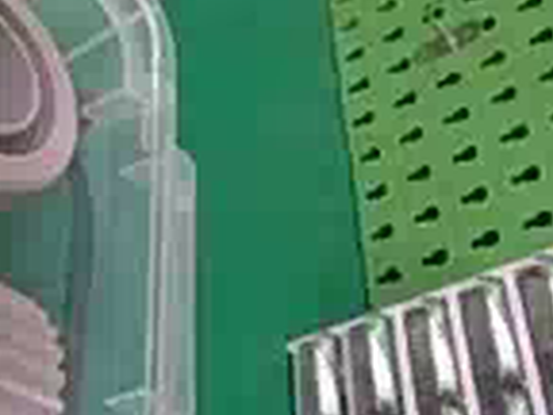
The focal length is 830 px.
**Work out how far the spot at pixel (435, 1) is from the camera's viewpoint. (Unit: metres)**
Depth: 0.934 metres.

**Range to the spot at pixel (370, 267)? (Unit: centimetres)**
81.2 centimetres or so.

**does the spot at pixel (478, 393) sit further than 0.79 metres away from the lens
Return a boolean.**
False

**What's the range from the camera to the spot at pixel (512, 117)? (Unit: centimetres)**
Around 79.8 centimetres.

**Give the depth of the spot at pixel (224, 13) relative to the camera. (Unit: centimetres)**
I'd say 77.4 centimetres.

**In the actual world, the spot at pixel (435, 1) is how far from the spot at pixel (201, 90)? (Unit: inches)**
My estimate is 14.8 inches.

